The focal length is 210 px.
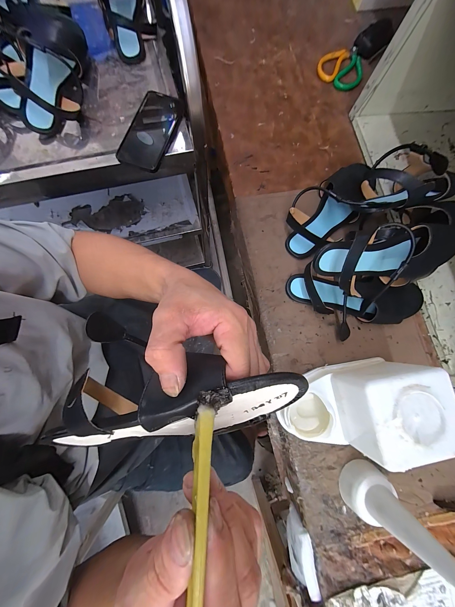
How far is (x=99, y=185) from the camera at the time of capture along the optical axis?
0.424 m

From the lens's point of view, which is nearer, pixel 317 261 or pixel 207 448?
pixel 207 448

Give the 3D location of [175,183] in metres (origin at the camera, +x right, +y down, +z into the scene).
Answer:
(-0.170, -0.388, 0.686)

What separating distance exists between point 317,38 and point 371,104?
247 mm

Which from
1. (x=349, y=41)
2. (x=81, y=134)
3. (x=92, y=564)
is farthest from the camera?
(x=349, y=41)

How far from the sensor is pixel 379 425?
24.6cm

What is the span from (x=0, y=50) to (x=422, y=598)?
1.155 metres

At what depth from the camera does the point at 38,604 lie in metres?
0.184

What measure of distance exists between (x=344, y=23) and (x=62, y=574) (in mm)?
1089

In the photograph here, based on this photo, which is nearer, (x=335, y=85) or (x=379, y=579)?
(x=379, y=579)

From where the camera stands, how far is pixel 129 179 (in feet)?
1.399

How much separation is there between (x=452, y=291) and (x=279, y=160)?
0.422m

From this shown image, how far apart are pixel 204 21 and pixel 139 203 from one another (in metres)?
0.454

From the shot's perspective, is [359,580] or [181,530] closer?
[181,530]

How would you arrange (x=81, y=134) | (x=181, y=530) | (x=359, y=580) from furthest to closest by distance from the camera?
1. (x=81, y=134)
2. (x=359, y=580)
3. (x=181, y=530)

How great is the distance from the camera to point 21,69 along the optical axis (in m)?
0.416

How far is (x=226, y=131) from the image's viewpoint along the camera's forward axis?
1.468 ft

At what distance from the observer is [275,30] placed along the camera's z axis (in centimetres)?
50.9

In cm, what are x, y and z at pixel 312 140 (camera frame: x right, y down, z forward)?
(18.2, -35.1, 45.6)

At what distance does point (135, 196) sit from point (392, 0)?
0.857 metres

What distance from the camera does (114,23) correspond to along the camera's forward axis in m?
0.413

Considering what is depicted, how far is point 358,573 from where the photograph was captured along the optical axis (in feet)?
1.014

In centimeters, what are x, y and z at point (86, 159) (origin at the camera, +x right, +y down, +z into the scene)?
(-25.5, -26.1, 38.3)
